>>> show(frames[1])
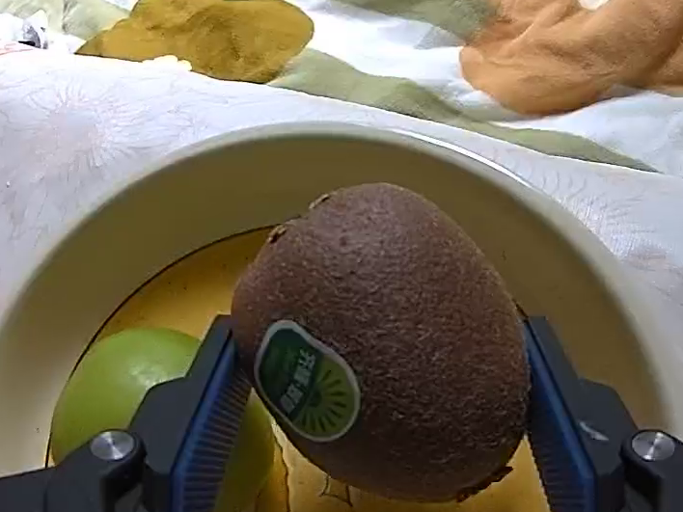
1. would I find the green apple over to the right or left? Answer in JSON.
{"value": "left"}
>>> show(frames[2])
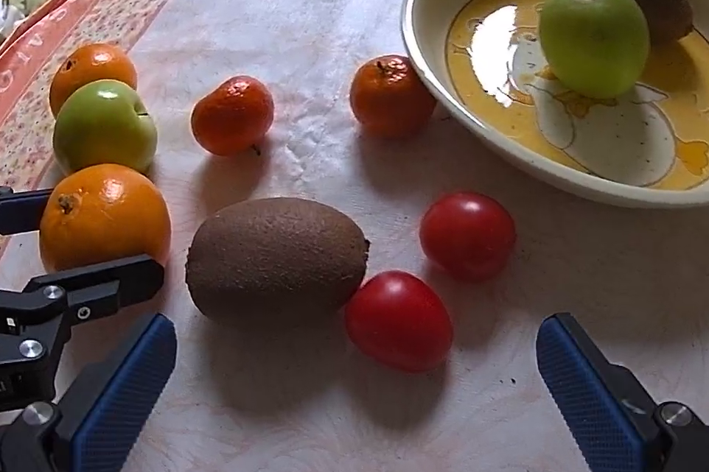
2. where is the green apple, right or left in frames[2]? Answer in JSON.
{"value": "right"}
